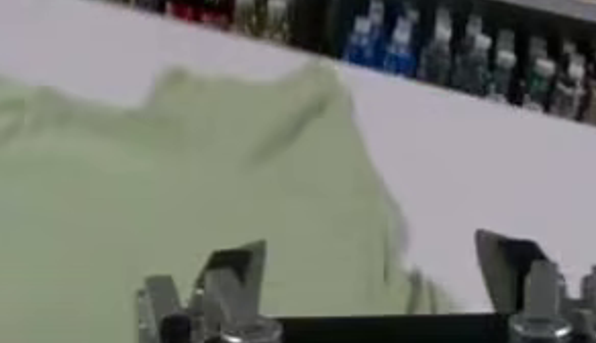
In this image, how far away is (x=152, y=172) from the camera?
1.514 ft

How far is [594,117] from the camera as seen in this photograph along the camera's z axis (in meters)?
1.314

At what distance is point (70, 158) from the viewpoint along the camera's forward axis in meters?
0.462

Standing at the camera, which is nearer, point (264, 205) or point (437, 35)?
point (264, 205)

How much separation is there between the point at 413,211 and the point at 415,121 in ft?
0.432

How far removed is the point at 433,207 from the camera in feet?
1.571

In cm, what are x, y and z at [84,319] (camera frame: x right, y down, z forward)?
(-10.4, 7.2, 35.3)

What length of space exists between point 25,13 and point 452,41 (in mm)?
943

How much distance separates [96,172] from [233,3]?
101.2cm

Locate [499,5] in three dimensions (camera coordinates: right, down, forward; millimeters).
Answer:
(457, -376, 1474)

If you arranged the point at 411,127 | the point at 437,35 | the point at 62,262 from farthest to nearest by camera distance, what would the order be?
1. the point at 437,35
2. the point at 411,127
3. the point at 62,262

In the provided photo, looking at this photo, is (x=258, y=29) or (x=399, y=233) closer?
(x=399, y=233)

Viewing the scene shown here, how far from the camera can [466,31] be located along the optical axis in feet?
4.443

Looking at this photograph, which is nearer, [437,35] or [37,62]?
[37,62]

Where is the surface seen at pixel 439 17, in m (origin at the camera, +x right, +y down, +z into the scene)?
(0.299, -0.323, 1.379)

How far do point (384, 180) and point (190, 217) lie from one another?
14.6cm

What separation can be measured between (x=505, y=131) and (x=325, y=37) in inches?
30.14

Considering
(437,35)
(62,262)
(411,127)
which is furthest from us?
(437,35)

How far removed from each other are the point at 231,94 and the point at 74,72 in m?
0.129

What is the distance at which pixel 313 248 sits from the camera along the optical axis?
1.375 ft

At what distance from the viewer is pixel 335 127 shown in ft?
1.762

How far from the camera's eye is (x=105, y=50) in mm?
602

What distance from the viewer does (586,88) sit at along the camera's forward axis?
1.304m
